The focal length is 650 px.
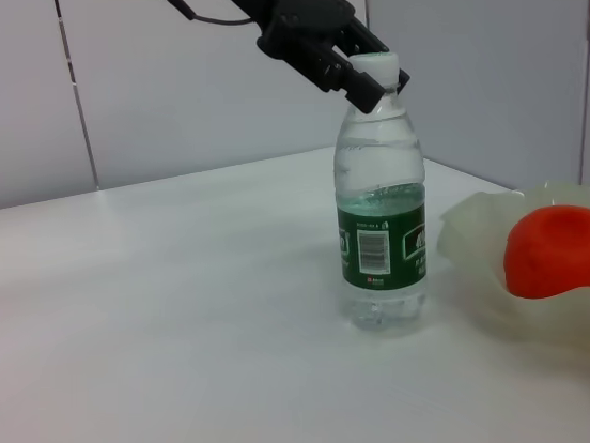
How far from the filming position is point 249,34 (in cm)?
85.7

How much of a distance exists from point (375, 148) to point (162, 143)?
50.6cm

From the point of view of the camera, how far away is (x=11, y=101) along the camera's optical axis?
0.791 m

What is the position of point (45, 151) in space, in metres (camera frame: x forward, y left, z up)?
(0.821, 0.308, 0.087)

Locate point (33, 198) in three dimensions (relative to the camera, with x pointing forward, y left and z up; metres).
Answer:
(0.832, 0.327, 0.029)

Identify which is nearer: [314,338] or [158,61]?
[314,338]

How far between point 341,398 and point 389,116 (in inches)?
7.07

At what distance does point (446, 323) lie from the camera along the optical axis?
17.82 inches

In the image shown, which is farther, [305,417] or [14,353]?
[14,353]

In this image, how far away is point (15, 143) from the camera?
0.807 m

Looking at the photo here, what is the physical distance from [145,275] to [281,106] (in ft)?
1.315

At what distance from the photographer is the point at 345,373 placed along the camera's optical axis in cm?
40.7

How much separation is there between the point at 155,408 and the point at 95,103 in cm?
53.0

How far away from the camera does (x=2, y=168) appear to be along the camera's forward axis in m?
0.809

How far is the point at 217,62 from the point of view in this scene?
85.6cm

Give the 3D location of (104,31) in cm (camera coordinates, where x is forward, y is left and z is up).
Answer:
(80.4, 23.1, 23.0)

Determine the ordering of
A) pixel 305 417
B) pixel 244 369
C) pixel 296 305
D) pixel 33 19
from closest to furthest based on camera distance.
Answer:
pixel 305 417 → pixel 244 369 → pixel 296 305 → pixel 33 19

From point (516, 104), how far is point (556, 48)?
0.078 meters

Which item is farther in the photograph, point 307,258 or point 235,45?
point 235,45

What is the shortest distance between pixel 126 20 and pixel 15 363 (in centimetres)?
48.8

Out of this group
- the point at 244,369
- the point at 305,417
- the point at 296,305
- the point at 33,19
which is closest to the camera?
the point at 305,417

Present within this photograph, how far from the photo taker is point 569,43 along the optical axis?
580 millimetres

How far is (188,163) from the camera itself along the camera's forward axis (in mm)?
887
